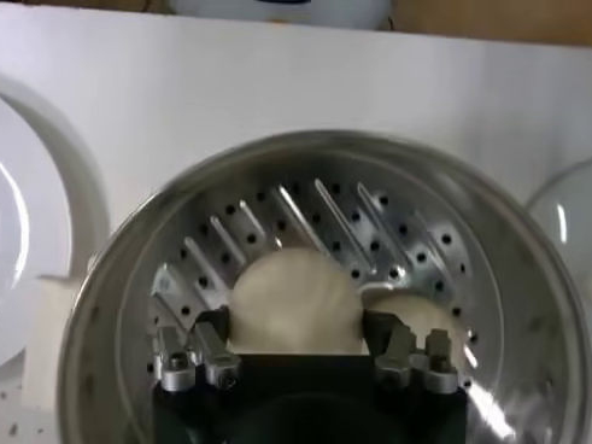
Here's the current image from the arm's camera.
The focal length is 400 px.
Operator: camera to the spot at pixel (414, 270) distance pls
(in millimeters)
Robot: 290 mm.
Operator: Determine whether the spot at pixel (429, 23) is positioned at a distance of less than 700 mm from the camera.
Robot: No.
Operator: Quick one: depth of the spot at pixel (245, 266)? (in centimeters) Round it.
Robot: 28 cm.
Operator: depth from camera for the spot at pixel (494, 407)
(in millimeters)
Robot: 290 mm.
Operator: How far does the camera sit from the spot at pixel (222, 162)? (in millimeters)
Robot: 207 mm.
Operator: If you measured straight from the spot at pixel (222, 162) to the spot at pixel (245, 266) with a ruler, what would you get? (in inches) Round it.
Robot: 4 in.
